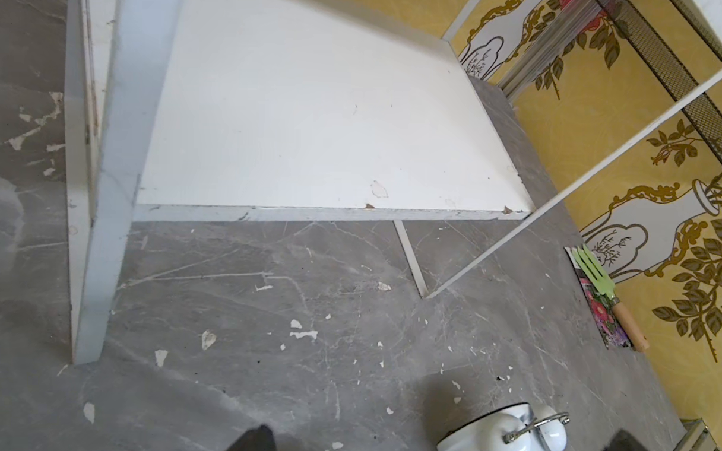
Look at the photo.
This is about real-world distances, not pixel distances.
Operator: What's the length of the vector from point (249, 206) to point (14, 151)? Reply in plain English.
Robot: Looks like 230 millimetres.
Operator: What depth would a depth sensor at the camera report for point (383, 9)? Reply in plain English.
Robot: Around 674 millimetres.
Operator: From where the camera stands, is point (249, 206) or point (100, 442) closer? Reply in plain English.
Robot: Point (249, 206), it seems.
